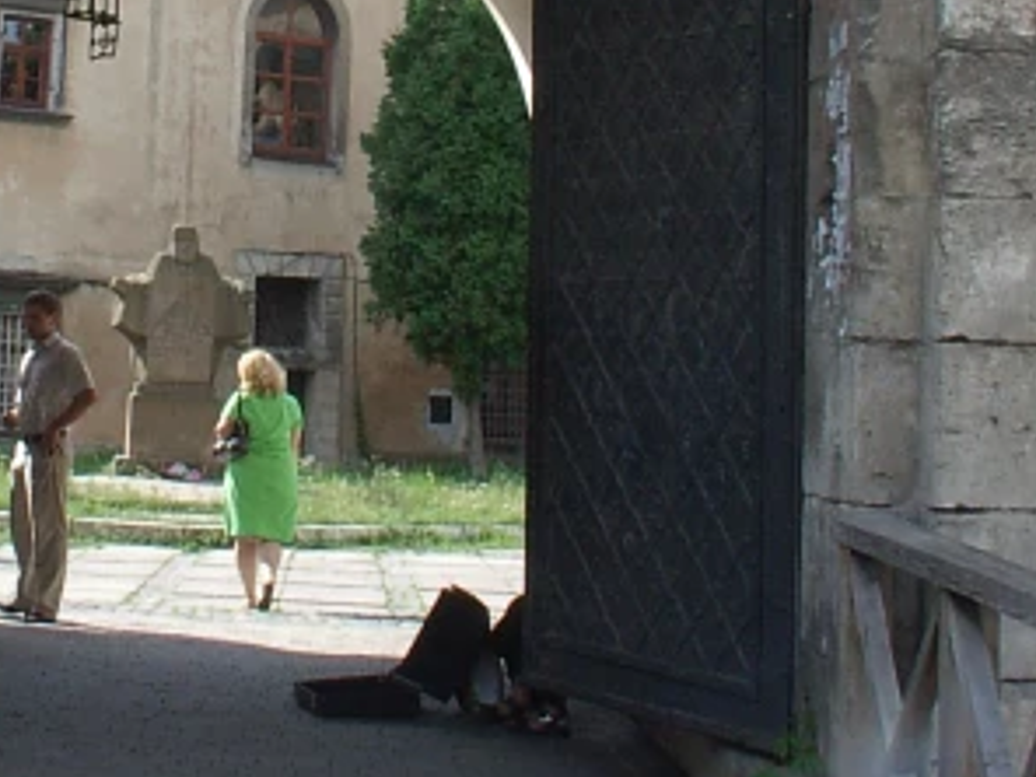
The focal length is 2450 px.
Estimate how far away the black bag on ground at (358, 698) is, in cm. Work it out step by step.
Edges: (294, 698), (421, 698)
True size ≈ 35.1 cm
Size in the image = 421 − 294 = 127 px
Depth = focal length × true size ÷ size in the image = 2450 × 35.1 ÷ 127 = 677.1 cm
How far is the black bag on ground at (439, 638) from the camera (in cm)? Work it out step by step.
Edges: (478, 597), (422, 696)
True size ≈ 31.6 cm
Size in the image = √((478 − 422)² + (696 − 597)²) = 114 px
Depth = focal length × true size ÷ size in the image = 2450 × 31.6 ÷ 114 = 679.1 cm
